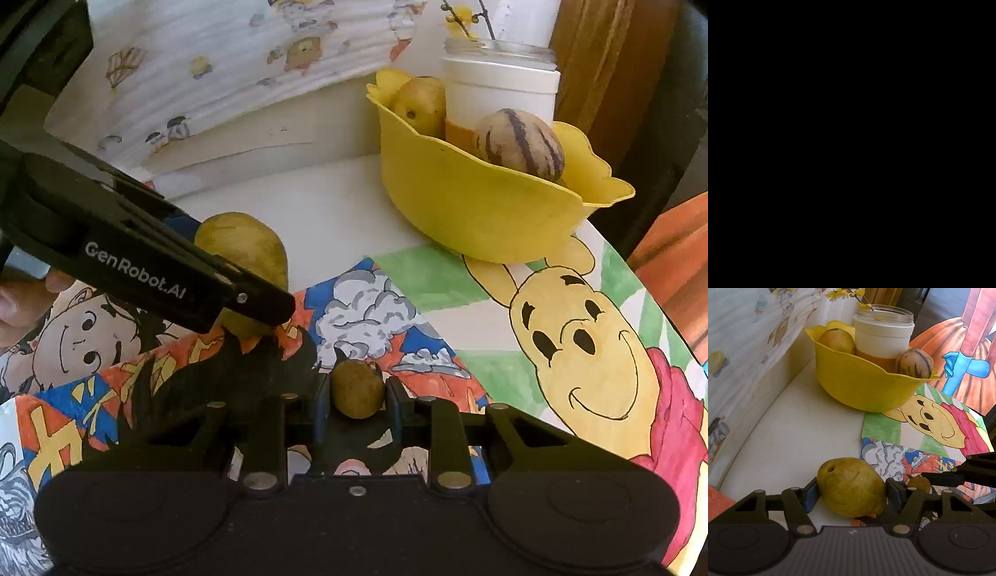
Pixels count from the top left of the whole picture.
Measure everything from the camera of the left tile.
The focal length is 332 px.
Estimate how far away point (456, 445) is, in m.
0.069
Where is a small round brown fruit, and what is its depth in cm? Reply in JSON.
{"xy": [357, 389], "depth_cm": 14.8}
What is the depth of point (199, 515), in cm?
4.2
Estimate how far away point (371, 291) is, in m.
0.205
